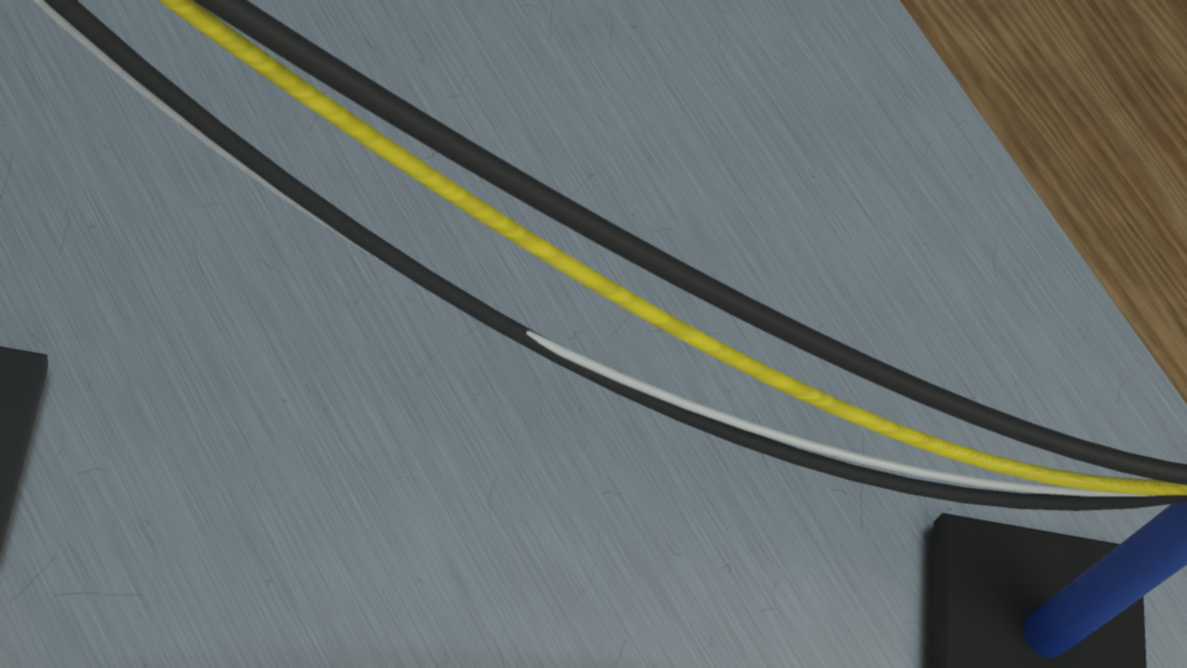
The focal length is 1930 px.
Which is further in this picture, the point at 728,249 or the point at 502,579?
the point at 728,249

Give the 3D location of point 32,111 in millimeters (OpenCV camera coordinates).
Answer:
(-249, -99, 856)

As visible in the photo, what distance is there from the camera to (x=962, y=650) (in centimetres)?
81.7

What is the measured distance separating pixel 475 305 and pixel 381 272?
0.815ft

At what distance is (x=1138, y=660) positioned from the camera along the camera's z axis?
832 mm

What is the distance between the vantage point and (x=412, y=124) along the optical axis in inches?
20.65

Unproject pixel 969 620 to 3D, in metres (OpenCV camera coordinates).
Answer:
(0.161, 0.122, 0.824)

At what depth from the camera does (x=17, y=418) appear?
77.5 centimetres

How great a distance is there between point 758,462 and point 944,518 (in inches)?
3.34

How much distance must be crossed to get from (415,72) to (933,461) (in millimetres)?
300

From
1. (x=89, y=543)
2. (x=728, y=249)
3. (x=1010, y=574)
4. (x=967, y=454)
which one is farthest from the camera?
(x=728, y=249)

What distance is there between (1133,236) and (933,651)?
1336 millimetres

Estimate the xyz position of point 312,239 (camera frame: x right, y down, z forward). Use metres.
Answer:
(-0.125, -0.042, 0.857)

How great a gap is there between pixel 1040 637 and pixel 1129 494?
5.53 inches

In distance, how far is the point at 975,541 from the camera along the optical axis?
2.761 feet

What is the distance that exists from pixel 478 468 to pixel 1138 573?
27.4cm

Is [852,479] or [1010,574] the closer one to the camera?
[852,479]

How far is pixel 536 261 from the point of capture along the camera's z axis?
87.6 centimetres

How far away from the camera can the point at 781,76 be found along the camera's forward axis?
37.48 inches

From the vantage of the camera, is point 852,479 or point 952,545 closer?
point 852,479

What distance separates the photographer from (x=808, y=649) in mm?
819

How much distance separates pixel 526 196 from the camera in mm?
550

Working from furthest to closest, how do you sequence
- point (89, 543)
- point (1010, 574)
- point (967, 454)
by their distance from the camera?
point (1010, 574), point (89, 543), point (967, 454)
